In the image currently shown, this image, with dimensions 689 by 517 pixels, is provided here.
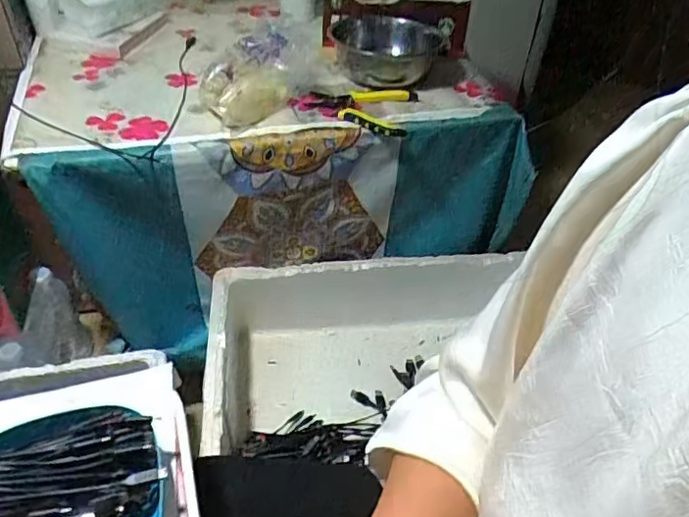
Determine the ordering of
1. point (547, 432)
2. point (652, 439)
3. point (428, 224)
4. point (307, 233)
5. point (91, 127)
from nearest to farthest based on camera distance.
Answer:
point (652, 439) < point (547, 432) < point (91, 127) < point (307, 233) < point (428, 224)

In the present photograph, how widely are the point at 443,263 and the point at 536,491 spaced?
0.70 m

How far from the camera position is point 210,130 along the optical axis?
0.77m

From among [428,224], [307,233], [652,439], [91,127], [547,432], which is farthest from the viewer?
[428,224]

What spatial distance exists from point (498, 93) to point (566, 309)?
710mm

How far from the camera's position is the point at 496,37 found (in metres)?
1.05

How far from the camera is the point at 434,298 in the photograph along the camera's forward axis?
1013 mm

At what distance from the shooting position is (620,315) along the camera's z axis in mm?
254

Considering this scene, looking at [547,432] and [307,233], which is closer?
[547,432]

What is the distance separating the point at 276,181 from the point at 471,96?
341 mm

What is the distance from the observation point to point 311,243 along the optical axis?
0.94 meters

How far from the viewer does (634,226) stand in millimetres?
253

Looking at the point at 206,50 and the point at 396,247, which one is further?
the point at 396,247

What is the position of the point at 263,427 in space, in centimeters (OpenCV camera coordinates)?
(-12.5, 25.8, 87.1)

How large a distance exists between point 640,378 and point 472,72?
0.89m

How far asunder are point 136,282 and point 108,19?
0.42m

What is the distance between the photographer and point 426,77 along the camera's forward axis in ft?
3.09

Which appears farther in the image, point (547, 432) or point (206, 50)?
point (206, 50)

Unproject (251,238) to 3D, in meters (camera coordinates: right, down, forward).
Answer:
(-0.146, -0.031, 0.890)

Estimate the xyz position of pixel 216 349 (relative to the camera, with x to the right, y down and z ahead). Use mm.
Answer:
(-179, 127, 794)

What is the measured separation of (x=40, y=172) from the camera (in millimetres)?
697

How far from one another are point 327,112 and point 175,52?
0.33 metres

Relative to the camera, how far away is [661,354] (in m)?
0.23
